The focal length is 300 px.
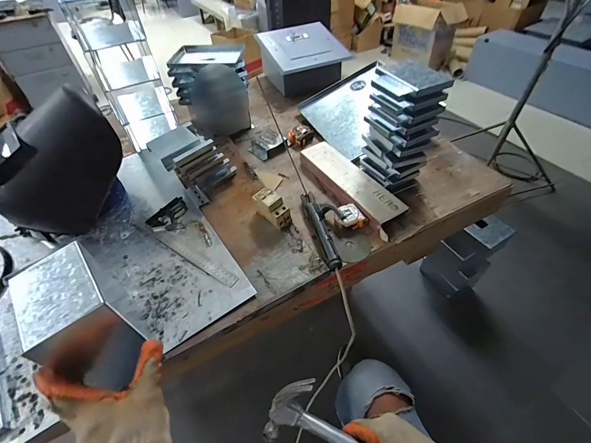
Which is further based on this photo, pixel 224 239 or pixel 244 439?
pixel 244 439

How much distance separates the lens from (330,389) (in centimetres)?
107.5

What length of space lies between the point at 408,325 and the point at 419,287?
0.578ft

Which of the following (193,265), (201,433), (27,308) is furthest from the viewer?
(201,433)

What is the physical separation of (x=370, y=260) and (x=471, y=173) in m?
0.367

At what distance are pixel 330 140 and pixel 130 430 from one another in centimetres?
74.5

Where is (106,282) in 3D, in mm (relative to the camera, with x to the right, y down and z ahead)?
(-357, 114, 559)

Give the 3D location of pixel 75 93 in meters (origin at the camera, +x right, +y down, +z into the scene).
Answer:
(-0.412, -0.240, 0.555)

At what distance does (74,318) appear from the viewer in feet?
1.092

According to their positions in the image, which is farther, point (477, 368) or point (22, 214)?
point (477, 368)

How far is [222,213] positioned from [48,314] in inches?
15.12

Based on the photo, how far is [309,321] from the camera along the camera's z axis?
115.6 centimetres

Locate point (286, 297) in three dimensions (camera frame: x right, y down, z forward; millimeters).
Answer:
(-16, 138, 536)

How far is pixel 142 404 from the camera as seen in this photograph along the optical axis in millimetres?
350

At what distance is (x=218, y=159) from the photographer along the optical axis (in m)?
0.695

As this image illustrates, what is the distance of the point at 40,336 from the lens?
320mm

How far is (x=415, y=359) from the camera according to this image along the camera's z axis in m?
1.086

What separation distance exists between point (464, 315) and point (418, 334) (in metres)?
0.326

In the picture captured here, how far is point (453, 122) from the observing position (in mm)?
2200

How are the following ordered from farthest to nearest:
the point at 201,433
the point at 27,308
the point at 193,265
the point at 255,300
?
1. the point at 201,433
2. the point at 193,265
3. the point at 255,300
4. the point at 27,308

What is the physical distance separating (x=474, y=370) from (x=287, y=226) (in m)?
0.915

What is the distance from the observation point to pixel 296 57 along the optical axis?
101.9 cm

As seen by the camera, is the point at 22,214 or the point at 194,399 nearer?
the point at 22,214
